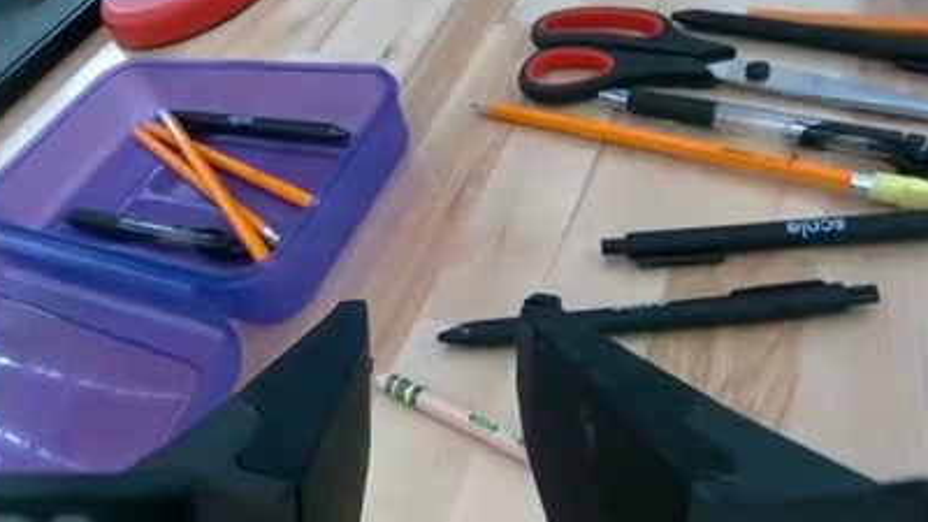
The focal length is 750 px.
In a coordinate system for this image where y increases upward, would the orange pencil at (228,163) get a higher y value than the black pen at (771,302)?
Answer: yes
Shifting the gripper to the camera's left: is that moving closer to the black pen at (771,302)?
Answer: no
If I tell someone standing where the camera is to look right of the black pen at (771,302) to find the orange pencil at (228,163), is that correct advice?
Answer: no
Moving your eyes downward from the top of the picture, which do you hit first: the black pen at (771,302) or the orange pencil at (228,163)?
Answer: the orange pencil
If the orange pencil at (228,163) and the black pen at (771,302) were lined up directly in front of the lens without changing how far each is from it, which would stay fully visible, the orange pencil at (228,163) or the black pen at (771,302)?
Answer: the black pen
